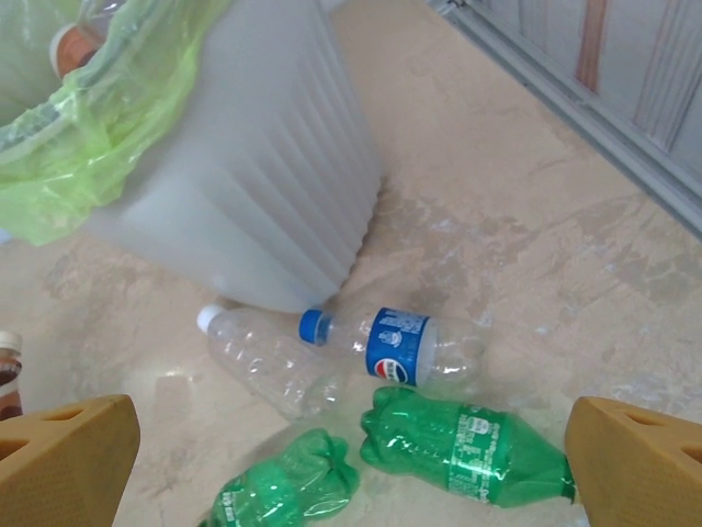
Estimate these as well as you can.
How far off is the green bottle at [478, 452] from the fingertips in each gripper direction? right by 3 inches, then down by 6 inches, then forward by 5 inches
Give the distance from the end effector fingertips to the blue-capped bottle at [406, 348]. 9 inches
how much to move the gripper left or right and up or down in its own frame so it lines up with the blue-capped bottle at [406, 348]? right by 2 inches, then down by 5 inches
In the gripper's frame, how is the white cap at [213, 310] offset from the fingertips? left by 5 inches, then down by 6 inches, then forward by 11 inches
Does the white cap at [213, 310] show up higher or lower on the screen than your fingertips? higher
